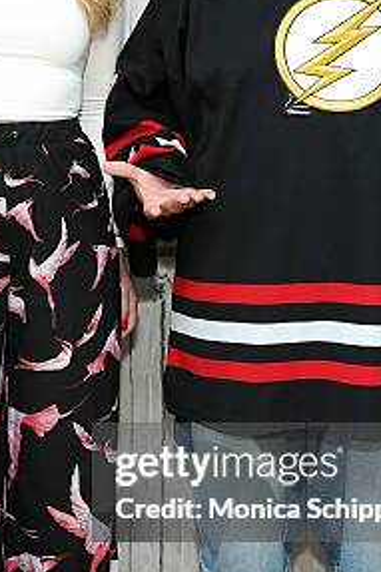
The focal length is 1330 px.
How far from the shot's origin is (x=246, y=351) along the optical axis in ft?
6.97

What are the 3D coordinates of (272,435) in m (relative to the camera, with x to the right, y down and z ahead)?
(0.13, 0.25, 2.20)

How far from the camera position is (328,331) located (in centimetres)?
211

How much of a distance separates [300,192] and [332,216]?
0.21ft

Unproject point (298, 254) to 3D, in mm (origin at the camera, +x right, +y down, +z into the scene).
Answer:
(170, -50, 2102)

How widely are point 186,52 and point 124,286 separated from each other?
1.34 ft

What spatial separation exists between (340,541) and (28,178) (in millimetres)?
807

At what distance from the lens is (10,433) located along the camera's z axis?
213cm

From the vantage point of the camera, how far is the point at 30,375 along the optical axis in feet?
6.85

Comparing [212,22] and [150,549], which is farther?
[150,549]

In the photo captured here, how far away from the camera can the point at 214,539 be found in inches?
89.4

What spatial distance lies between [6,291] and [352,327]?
1.78 ft

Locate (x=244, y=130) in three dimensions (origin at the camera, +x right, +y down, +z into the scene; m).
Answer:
(0.09, -0.25, 2.10)

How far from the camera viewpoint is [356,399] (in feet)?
6.91

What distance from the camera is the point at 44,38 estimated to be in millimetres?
2058

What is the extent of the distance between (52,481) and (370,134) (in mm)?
741

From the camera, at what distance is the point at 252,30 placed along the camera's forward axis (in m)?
2.10

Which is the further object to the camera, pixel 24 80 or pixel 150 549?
pixel 150 549

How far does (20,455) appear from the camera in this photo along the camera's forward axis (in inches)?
83.7

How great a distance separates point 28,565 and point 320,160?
81cm

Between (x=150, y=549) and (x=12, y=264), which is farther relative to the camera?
(x=150, y=549)
